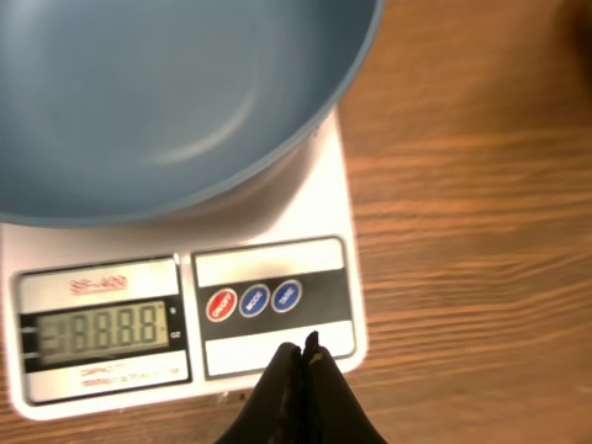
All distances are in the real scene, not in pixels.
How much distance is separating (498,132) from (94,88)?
0.205m

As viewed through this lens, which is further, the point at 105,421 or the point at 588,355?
the point at 588,355

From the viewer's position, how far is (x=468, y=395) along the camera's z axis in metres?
0.195

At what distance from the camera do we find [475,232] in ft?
0.689

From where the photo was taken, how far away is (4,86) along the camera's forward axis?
15.7cm

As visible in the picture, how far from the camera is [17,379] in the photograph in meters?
0.167

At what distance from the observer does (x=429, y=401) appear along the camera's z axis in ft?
0.634

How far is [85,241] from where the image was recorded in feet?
0.570

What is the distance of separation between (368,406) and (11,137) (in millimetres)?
189

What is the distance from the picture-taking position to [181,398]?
0.174m

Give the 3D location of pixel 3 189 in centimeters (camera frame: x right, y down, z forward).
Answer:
(-8.9, -1.0, 12.4)

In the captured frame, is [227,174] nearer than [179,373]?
Yes

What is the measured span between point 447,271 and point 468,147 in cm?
7.1

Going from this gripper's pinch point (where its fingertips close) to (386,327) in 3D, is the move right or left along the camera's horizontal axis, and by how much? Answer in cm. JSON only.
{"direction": "right", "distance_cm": 4.3}

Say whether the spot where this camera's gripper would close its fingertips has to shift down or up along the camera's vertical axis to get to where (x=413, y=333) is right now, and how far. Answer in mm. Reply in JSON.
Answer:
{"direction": "down", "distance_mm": 22}

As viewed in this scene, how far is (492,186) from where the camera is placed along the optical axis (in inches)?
8.47

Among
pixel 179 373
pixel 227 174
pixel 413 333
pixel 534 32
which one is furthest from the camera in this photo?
pixel 534 32

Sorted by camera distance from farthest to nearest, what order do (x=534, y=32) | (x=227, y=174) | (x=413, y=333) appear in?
(x=534, y=32), (x=413, y=333), (x=227, y=174)

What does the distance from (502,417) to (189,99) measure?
0.694 ft

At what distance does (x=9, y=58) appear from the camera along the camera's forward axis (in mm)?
161

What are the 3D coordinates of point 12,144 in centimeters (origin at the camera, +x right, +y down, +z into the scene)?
(-10.4, -2.8, 14.9)

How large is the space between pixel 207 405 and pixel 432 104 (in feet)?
0.636

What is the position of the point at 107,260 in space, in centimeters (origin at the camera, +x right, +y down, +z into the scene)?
(-8.0, 1.7, 17.4)

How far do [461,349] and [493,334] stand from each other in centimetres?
1.9

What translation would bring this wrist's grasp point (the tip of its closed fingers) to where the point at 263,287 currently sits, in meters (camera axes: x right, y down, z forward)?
(-0.016, -0.005, 0.083)

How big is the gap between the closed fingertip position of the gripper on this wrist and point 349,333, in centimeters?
8.9

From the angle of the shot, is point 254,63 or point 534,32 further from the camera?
point 534,32
